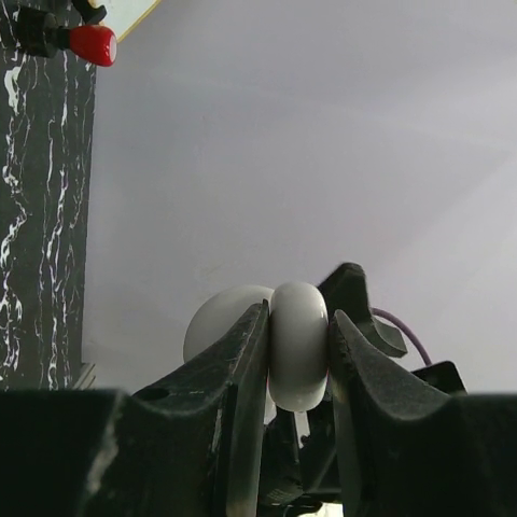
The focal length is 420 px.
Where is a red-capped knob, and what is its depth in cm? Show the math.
Pixel: (93, 43)
Endpoints: (69, 45), (116, 45)
Span in pixels = 116 - 69 = 47 px
Physical span ≈ 4.2 cm
Depth = focal length * physical span / span in pixels = 420 * 4.2 / 47 = 37.5 cm
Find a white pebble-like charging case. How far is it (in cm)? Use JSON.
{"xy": [297, 345], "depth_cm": 12.9}
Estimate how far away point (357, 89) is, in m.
0.692
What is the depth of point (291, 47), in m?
0.664
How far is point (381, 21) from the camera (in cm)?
67.8
